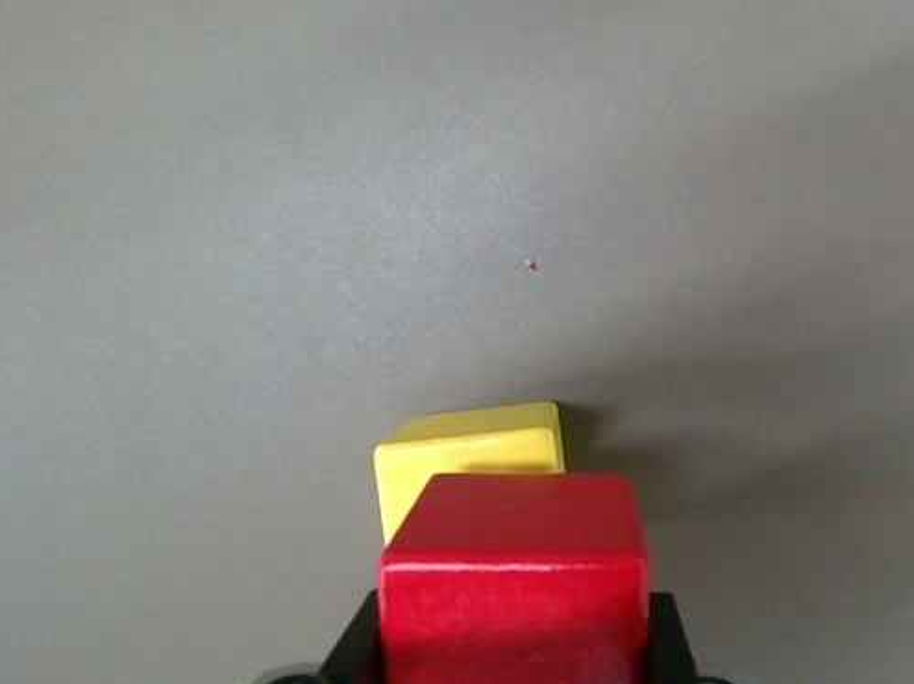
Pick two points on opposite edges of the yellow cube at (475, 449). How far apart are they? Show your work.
Actual size ≈ 5.5 cm
Opposite edges: (378, 490), (559, 415)
Size in pixels = √((559 - 378)² + (490 - 415)²) = 196 px
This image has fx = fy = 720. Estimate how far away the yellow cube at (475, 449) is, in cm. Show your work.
Distance = focal length · actual size / size in pixels = 720 · 5.5 / 196 = 20.2 cm
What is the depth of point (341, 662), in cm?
12.6
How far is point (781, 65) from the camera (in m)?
0.222
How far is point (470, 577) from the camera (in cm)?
13.0
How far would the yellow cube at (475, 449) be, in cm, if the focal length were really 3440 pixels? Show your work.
Distance = focal length · actual size / size in pixels = 3440 · 5.5 / 196 = 96.5 cm
